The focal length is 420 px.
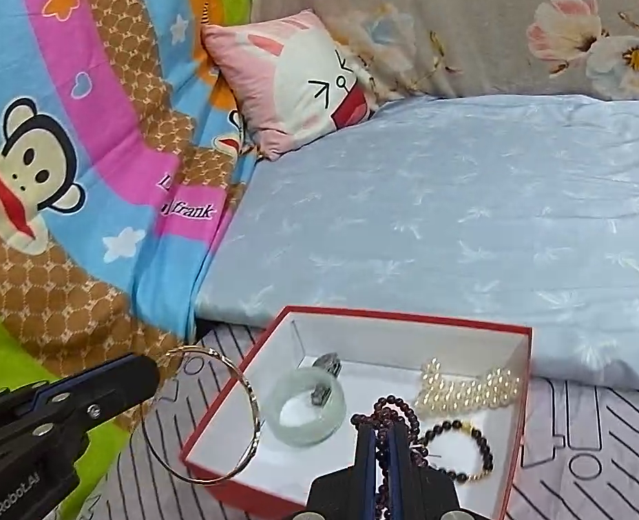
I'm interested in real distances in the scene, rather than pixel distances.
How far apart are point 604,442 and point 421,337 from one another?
17.9cm

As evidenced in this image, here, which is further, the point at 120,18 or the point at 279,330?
the point at 120,18

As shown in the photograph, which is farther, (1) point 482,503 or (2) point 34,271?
(2) point 34,271

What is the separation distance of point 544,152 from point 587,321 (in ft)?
1.484

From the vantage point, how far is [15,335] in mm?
382

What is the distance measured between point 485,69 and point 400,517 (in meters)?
1.057

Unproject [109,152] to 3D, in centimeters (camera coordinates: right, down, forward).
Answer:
(-33.0, -17.9, 60.0)

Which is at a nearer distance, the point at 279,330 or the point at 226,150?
the point at 279,330

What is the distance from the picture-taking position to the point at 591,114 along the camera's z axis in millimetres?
761

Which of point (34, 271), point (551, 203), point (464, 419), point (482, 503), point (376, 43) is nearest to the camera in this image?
point (482, 503)

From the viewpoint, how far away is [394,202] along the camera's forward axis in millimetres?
592

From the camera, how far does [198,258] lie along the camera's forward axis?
55.7 cm

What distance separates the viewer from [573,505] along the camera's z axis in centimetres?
22.0

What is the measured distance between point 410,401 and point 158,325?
32.9cm

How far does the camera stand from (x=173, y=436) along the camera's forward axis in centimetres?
37.6

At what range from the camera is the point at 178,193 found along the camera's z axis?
670 mm

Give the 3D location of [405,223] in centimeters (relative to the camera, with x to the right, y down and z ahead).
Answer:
(10.8, -4.8, 53.7)

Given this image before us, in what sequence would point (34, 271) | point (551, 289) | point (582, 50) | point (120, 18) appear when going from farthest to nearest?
point (582, 50)
point (120, 18)
point (34, 271)
point (551, 289)

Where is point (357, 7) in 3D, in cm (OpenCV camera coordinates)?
(6.8, -64.4, 94.7)

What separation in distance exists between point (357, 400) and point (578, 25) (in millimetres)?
916

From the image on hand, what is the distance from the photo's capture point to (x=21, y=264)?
0.413 meters

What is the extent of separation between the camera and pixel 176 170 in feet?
2.186

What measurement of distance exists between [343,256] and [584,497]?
1.190ft
